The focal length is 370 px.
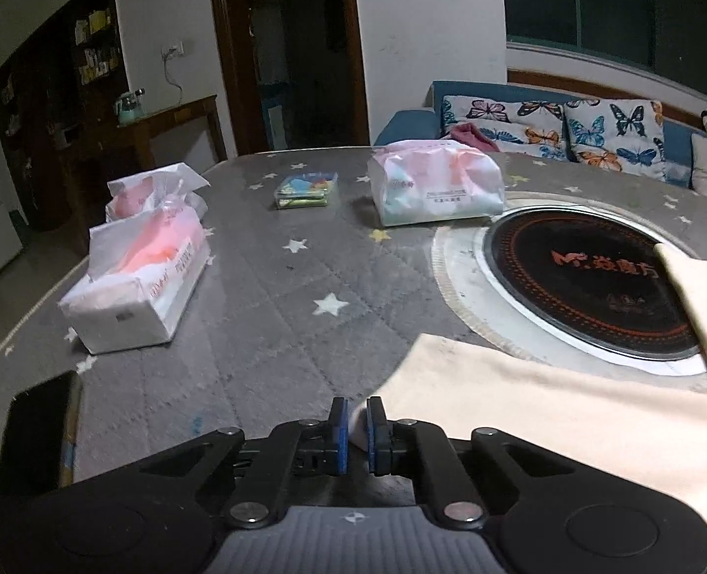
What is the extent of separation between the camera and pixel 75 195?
1772mm

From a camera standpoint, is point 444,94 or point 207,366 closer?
point 207,366

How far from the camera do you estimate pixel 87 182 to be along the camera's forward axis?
1837 millimetres

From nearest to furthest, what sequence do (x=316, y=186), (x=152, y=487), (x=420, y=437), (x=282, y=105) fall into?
1. (x=152, y=487)
2. (x=420, y=437)
3. (x=316, y=186)
4. (x=282, y=105)

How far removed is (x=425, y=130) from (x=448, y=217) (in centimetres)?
115.2

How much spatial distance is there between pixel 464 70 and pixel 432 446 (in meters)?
2.090

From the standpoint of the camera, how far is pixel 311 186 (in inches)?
16.39

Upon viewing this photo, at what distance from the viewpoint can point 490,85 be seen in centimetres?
159.4

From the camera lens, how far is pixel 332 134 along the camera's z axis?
338.9 cm

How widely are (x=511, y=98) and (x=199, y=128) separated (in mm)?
1880

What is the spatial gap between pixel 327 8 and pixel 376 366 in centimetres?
372.9

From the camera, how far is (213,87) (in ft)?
6.502

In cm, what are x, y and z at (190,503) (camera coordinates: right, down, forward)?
(-3.2, 4.1, 5.7)

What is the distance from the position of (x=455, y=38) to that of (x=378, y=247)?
6.220ft

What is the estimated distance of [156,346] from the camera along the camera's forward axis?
0.237 meters

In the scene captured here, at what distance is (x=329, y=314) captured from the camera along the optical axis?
249mm

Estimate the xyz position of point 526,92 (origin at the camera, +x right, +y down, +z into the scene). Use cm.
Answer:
(87.4, -102.2, 154.4)

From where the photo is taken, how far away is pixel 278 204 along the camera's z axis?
1.354 feet

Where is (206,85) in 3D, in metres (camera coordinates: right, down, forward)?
(-0.936, -1.318, 1.969)

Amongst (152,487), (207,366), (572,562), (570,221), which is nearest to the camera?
(572,562)

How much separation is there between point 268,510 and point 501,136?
179.8 centimetres

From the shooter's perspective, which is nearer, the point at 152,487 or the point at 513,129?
the point at 152,487
